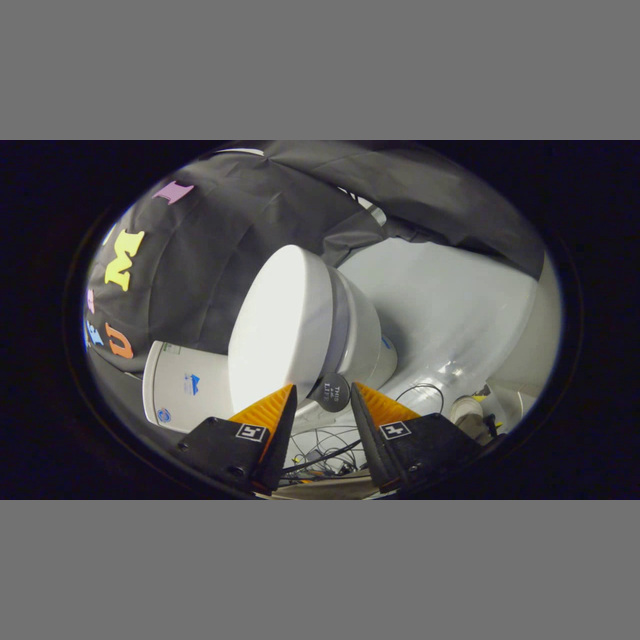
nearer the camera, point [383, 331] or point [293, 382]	point [293, 382]
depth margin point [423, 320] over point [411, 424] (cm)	44
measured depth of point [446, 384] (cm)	36
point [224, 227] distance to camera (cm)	56
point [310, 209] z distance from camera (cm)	63
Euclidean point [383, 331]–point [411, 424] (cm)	59
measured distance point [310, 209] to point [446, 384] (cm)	105
